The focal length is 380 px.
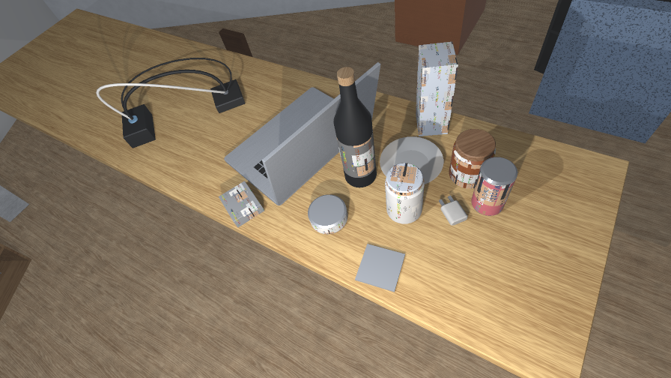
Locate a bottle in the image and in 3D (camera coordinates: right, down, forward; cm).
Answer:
(354, 133), at (3.7, -10.6, 73.1)

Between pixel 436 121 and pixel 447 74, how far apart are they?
0.14 m

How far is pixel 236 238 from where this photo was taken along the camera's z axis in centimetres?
196.0

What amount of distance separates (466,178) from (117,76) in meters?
1.16

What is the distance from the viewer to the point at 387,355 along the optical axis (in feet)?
5.09

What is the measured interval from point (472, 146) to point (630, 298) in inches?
51.67

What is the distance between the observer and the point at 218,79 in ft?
3.52

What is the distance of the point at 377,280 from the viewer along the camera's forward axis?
750mm

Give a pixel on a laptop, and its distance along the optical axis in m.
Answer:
(301, 145), 0.767 m

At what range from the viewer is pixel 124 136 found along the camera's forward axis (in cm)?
102.8

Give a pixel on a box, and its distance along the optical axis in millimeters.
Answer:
(435, 88), 814 millimeters

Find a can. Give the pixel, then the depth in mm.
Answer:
[493, 185], 707 mm

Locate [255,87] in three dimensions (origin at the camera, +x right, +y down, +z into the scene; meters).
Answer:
(-0.239, -0.303, 1.137)

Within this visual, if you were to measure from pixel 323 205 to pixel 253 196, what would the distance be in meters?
0.17

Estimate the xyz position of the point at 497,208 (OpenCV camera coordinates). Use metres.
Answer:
(0.329, 0.040, 0.771)

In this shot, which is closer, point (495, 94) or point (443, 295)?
point (443, 295)

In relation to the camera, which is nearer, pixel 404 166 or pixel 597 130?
pixel 404 166

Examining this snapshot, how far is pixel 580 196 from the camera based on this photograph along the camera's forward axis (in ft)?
2.60

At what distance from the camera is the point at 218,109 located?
1082 mm

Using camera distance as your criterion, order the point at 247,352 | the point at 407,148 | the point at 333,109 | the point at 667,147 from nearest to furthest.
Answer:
the point at 333,109, the point at 407,148, the point at 247,352, the point at 667,147

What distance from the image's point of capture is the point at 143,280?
1904mm
